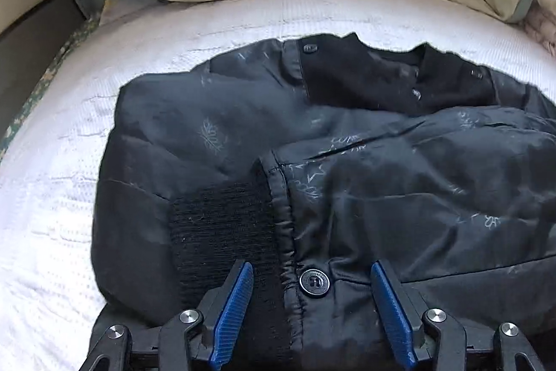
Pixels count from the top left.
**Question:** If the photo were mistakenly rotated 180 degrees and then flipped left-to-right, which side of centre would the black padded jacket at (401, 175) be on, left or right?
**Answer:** right

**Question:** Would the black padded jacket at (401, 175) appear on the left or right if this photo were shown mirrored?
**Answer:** left

